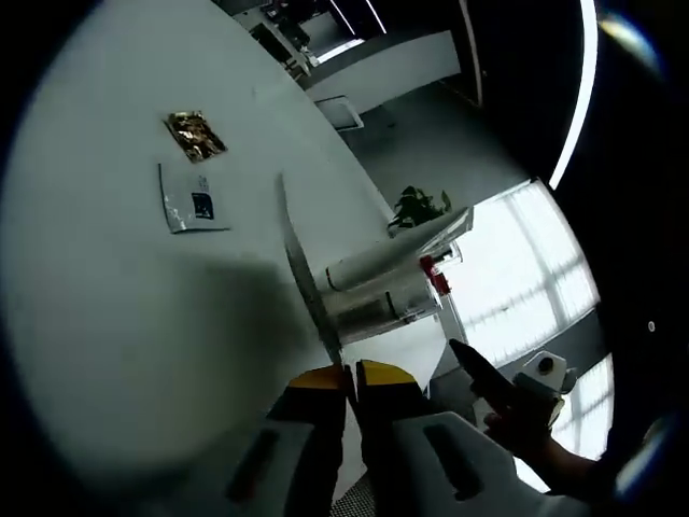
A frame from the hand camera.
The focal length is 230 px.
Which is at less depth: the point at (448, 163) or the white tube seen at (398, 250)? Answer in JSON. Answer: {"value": "white tube seen at (398, 250)"}
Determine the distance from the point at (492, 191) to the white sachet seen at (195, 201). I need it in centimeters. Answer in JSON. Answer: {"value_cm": 297.0}
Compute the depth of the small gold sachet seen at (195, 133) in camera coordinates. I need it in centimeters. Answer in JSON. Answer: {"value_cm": 16.4}
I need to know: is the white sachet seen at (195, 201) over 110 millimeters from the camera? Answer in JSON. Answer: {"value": true}
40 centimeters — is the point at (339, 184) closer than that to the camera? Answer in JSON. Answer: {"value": false}
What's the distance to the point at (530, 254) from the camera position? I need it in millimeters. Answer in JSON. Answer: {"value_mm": 1978}
